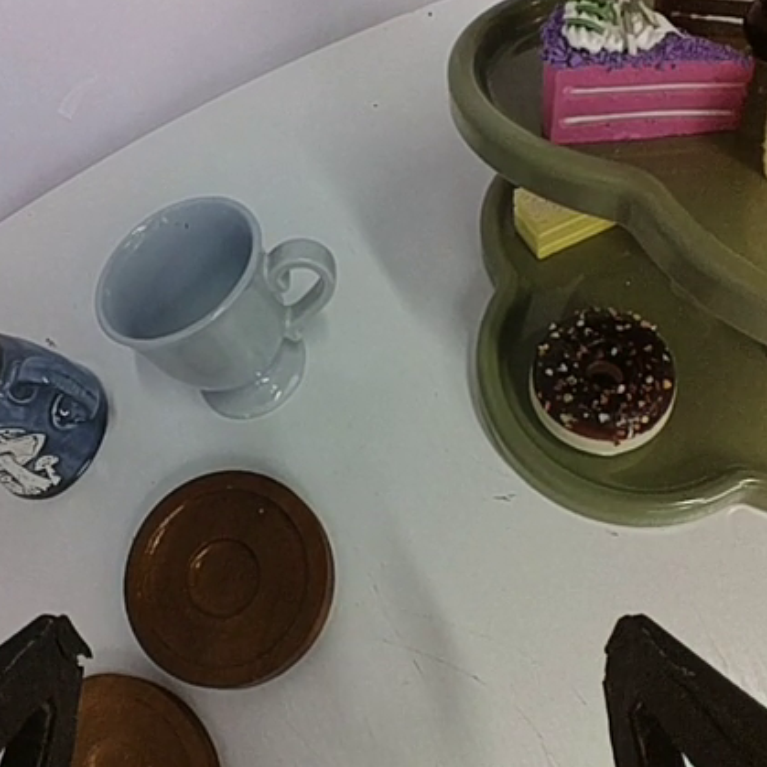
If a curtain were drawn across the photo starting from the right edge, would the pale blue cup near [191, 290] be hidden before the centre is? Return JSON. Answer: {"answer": "no"}
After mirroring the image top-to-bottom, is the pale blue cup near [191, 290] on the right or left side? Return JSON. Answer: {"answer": "left"}
